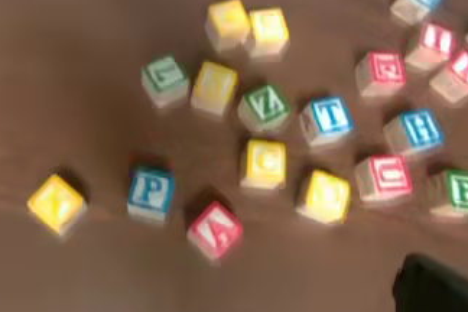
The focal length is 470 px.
Q: If the image were rotated by two quarter turns, would the yellow block seen at x=57, y=202 sit on the right or left?
Options: right | left
A: right
Q: Scanning the image column by column from right to left, which do you reach first, the blue block seen at x=421, y=123 or the yellow block seen at x=57, y=202?
Options: the blue block | the yellow block
A: the blue block
